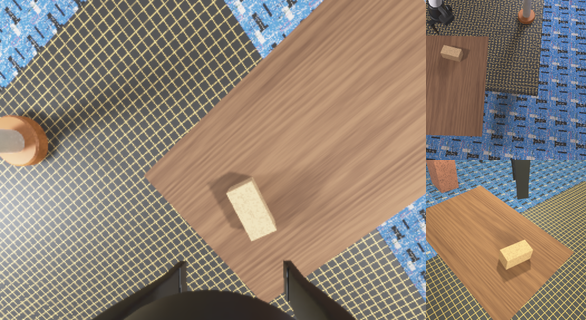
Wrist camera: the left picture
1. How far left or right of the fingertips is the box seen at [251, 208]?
Right by 0.014 metres.
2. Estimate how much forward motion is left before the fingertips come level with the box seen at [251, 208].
Around 0.212 metres.
